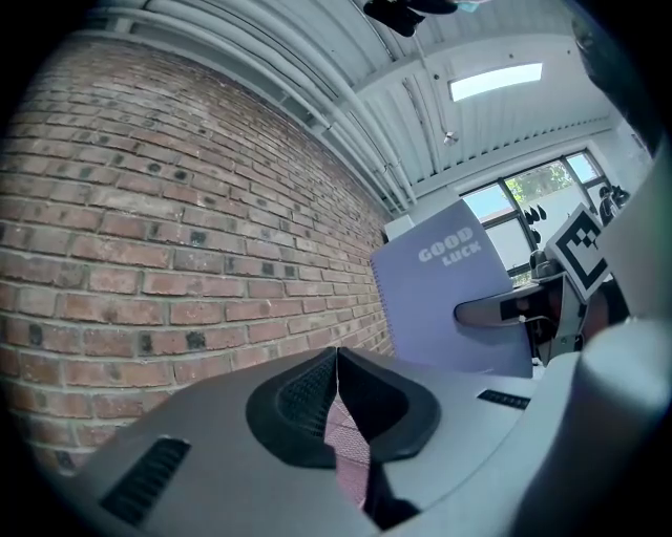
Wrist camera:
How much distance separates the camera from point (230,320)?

Depth: 32.0 centimeters.

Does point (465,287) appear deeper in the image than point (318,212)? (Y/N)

N

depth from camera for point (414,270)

I'd estimate 20.9 centimeters.

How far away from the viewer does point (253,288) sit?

39.2 centimeters from the camera.

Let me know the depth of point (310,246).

63.2 centimeters or so.

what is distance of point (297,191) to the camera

Depth: 67.4 centimeters.

